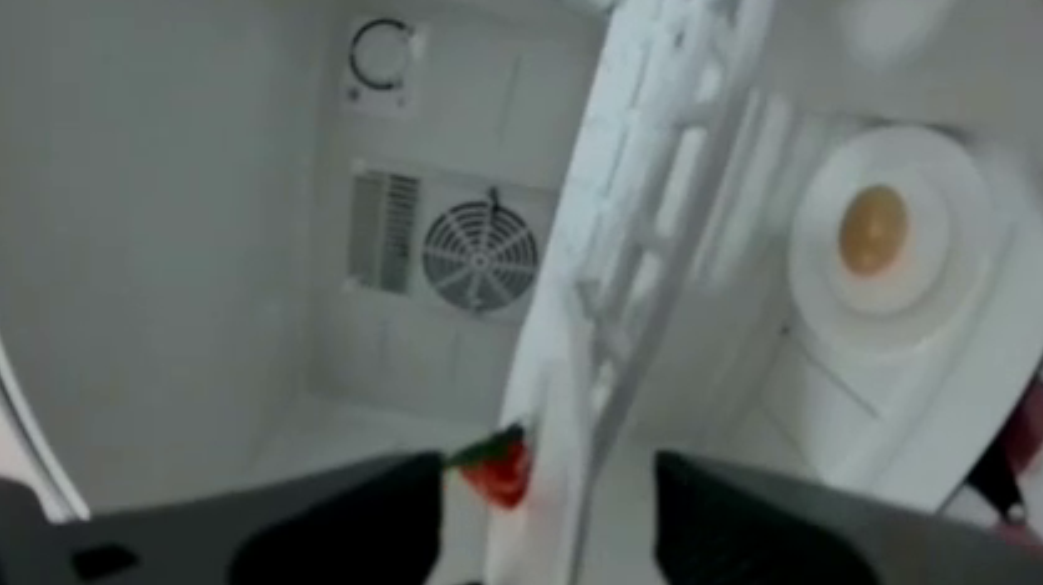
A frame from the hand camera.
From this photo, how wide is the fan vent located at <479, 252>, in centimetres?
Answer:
7.9 cm.
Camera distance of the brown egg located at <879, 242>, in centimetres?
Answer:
17.7 cm.
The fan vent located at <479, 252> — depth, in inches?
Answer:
10.0 in.
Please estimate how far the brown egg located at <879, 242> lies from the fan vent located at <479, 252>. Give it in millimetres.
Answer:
256 mm.
